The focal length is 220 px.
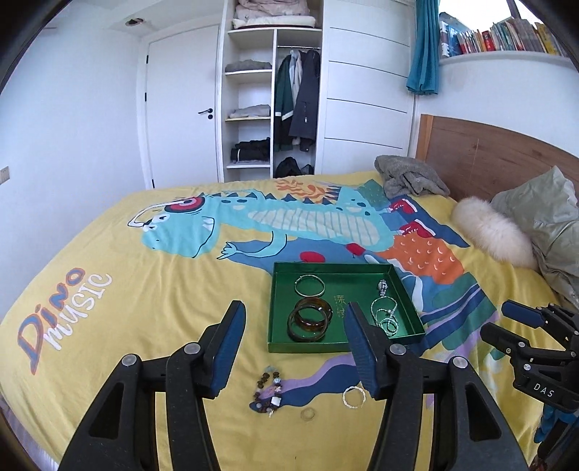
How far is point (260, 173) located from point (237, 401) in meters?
1.73

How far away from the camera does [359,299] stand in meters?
0.47

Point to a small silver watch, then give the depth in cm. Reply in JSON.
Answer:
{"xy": [382, 286], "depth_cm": 48.4}

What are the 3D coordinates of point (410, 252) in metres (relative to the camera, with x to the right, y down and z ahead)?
(0.346, 0.017, 0.599)

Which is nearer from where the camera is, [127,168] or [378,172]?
[378,172]

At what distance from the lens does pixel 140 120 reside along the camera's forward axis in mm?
1687

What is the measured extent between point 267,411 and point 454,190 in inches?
49.84

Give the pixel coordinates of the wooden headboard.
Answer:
(507,152)

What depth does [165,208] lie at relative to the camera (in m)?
0.86

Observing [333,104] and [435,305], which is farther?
[333,104]

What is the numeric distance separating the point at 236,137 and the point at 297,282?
5.694ft

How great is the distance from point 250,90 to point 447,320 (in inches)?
86.02

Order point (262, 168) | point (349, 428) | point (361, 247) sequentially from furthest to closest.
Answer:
1. point (262, 168)
2. point (361, 247)
3. point (349, 428)

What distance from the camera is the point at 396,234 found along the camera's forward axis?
69.8cm

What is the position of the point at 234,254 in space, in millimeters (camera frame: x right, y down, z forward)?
(-161, 20, 587)

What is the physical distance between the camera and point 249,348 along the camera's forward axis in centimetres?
36.3

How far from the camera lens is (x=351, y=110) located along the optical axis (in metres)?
1.33

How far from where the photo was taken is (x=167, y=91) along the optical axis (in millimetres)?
1577

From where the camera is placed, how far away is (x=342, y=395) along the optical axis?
29.0 cm
